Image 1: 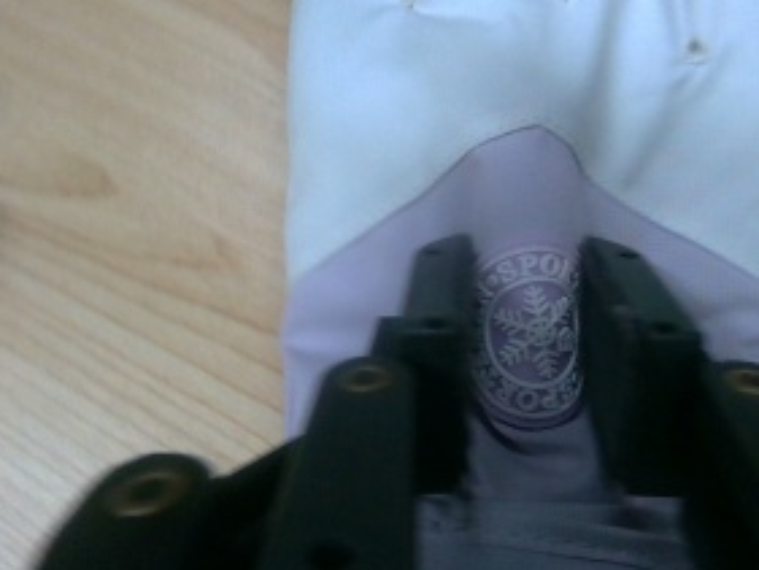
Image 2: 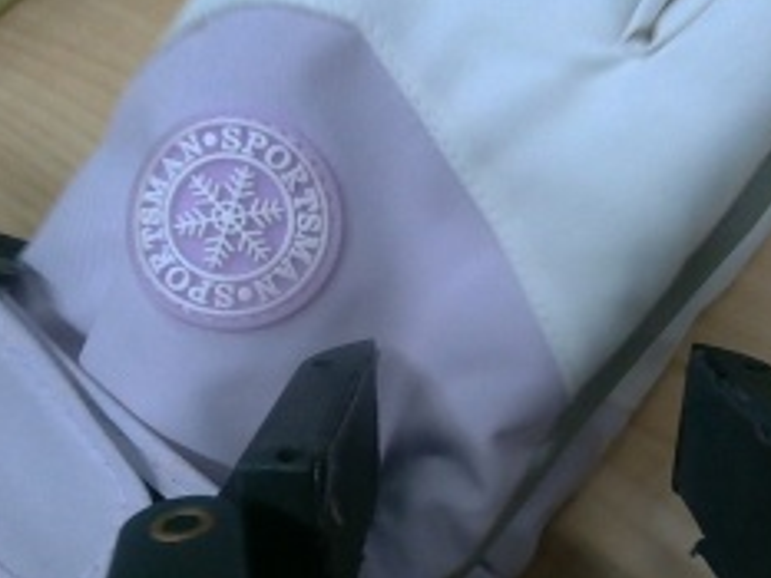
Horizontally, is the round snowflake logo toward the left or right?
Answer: left
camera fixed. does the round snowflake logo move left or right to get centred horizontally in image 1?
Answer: left
